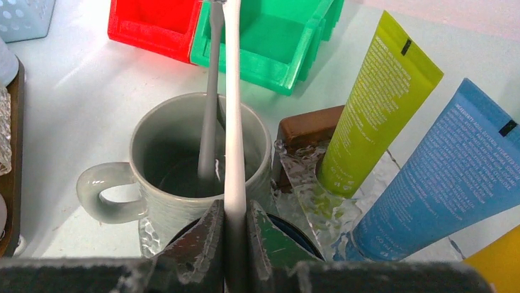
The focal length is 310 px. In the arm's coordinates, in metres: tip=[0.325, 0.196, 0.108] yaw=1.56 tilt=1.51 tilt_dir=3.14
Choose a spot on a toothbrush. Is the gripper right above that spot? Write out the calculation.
Toothbrush: at (207, 170)
Going straight down, the gripper lands at: (234, 206)
Offset right in the image ≈ -0.025 m
Offset up in the image ≈ 0.062 m
Image right, in the arm's axes = (cos(yaw), sin(yaw)) = (cos(1.56), sin(1.56)) = (0.011, 1.000)
Image up, in the arm's axes = (-sin(yaw), cos(yaw)) = (-1.000, 0.011)
Move = offset right × image right + offset up × image up = -0.025 × (0.011, 1.000) + 0.062 × (-1.000, 0.011) = (-0.062, -0.024) m
Goal = tip + move = (0.325, 0.196) + (-0.062, -0.024) = (0.263, 0.172) m
Distance to move = √((-0.062)² + (-0.024)²) = 0.066 m
Lined up (within 0.02 m)? 0.066 ≥ 0.02, so no
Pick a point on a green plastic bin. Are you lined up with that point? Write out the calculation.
Green plastic bin: at (286, 26)
Going straight down, the gripper lands at: (234, 206)
Offset right in the image ≈ 0.062 m
Offset up in the image ≈ 0.327 m
Image right, in the arm's axes = (cos(yaw), sin(yaw)) = (cos(1.56), sin(1.56)) = (0.011, 1.000)
Image up, in the arm's axes = (-sin(yaw), cos(yaw)) = (-1.000, 0.011)
Move = offset right × image right + offset up × image up = 0.062 × (0.011, 1.000) + 0.327 × (-1.000, 0.011) = (-0.326, 0.066) m
Goal = tip + move = (0.325, 0.196) + (-0.326, 0.066) = (-0.001, 0.262) m
Distance to move = √((-0.326)² + 0.066²) = 0.333 m
Lined up (within 0.02 m)? 0.333 ≥ 0.02, so no
